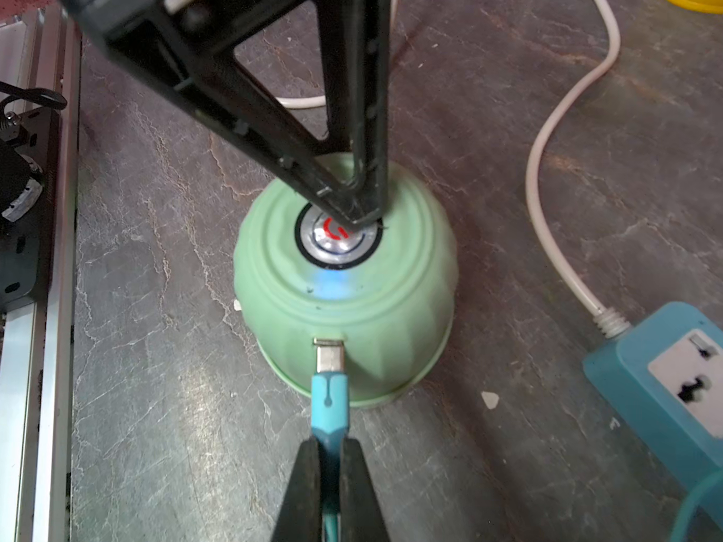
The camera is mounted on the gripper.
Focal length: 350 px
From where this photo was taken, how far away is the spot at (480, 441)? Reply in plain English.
The estimated depth of the spot at (480, 441) from the camera is 19.1 centimeters.
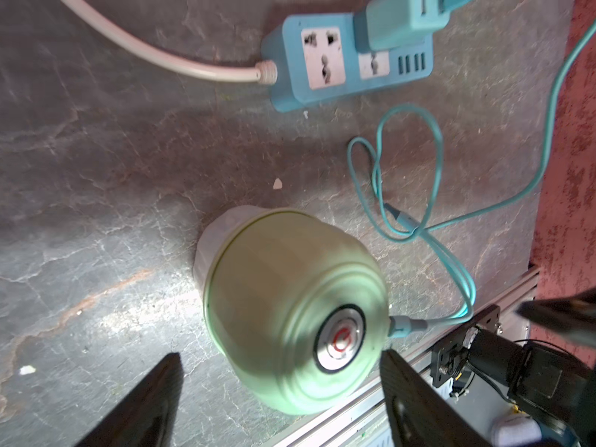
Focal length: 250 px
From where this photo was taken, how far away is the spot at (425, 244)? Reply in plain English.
The estimated depth of the spot at (425, 244) from the camera is 34.3 centimeters.
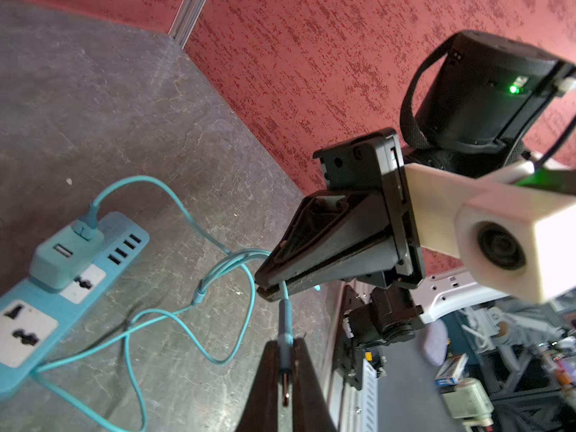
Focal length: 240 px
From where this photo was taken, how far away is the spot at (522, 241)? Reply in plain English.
The estimated depth of the spot at (522, 241) from the camera is 8.7 centimeters.
